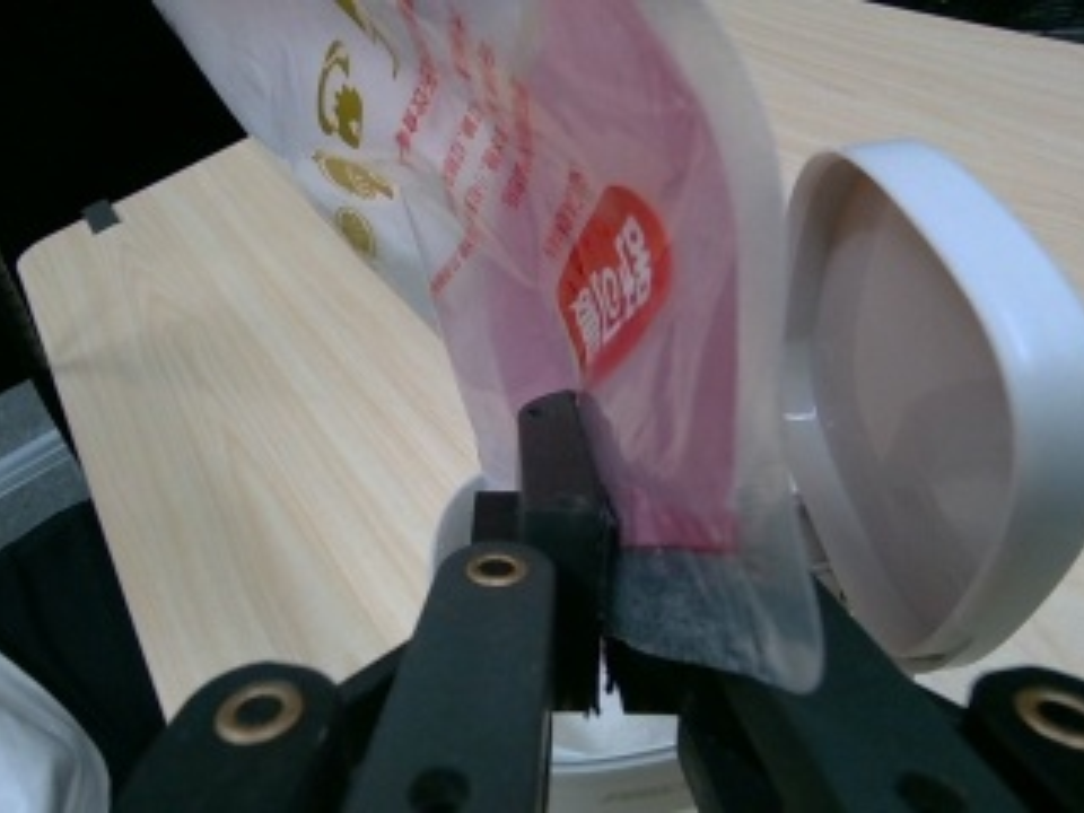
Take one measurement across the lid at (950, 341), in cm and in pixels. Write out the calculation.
Real size: about 7.2 cm
Edges: (950, 160), (950, 662)
Size in pixels = 662 - 160 = 502 px
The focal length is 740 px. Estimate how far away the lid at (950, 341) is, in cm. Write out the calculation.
Depth = focal length * real size / size in pixels = 740 * 7.2 / 502 = 10.6 cm
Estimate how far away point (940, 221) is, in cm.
9.6
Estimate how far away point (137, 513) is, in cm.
34.1
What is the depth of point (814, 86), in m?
0.463
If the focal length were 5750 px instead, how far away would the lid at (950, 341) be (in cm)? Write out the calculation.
Depth = focal length * real size / size in pixels = 5750 * 7.2 / 502 = 82.5 cm
